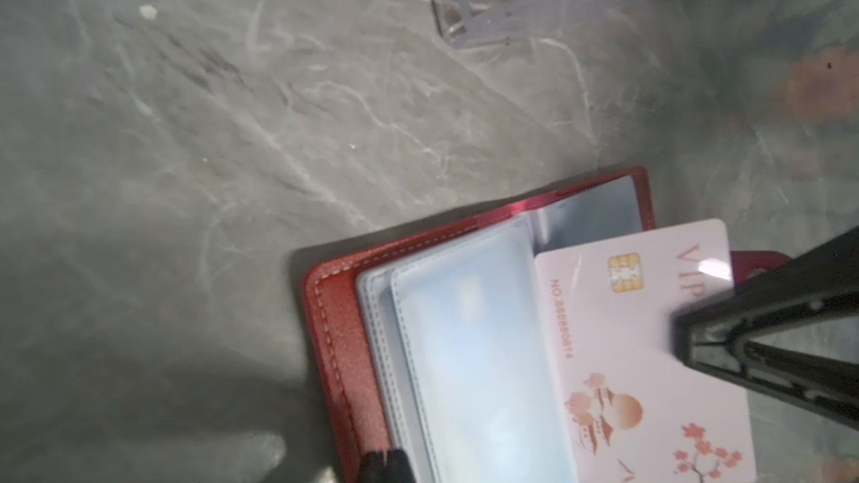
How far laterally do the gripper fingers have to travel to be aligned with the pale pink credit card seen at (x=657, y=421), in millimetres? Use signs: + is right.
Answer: +90
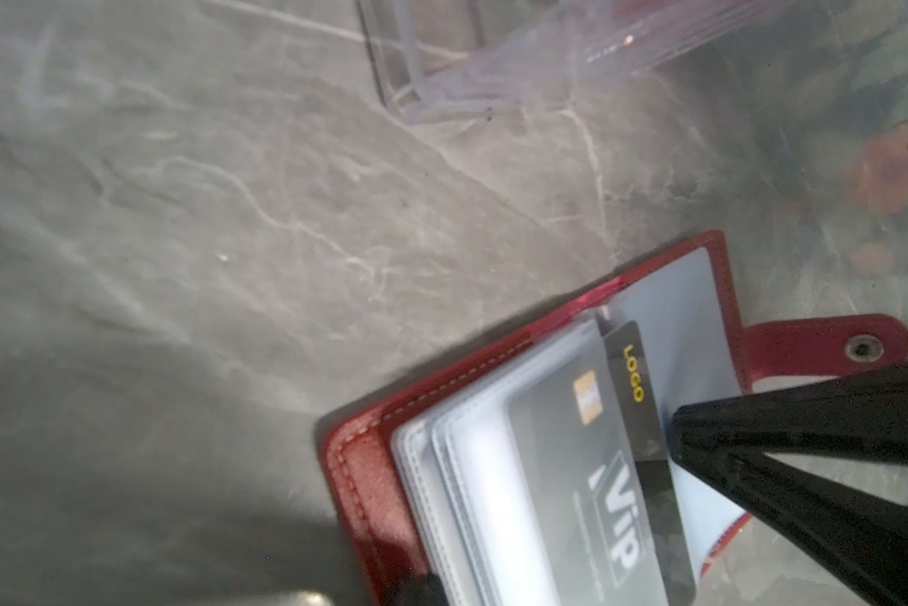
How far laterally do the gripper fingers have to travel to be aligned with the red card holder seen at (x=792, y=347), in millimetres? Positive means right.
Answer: +136
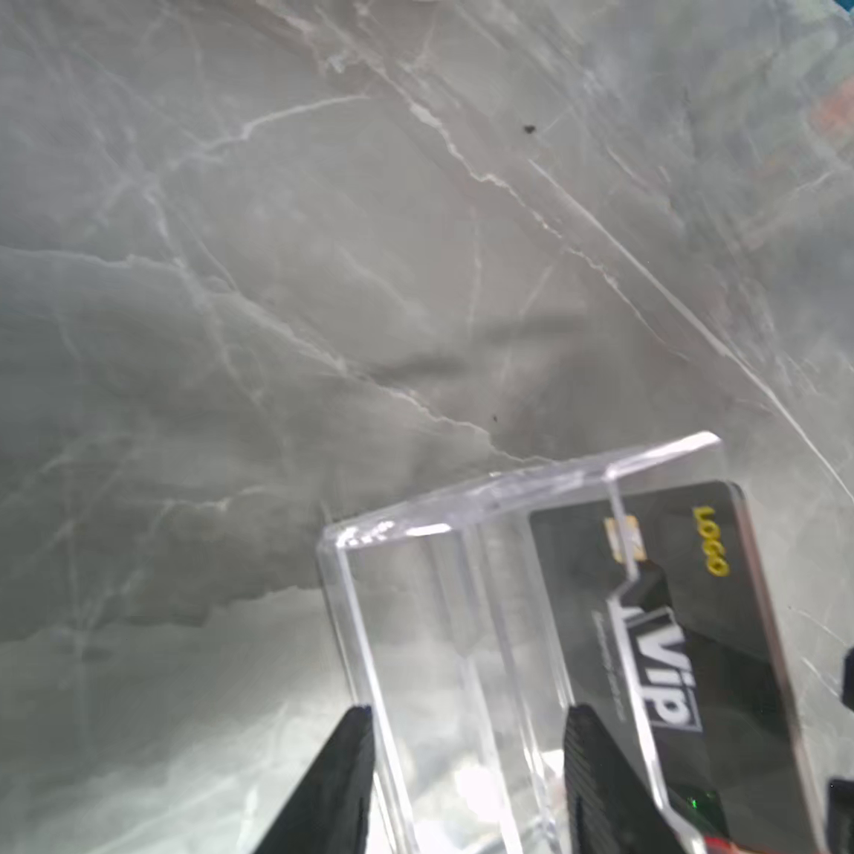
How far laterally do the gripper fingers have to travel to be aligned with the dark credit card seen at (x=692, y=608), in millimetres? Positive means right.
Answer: +54
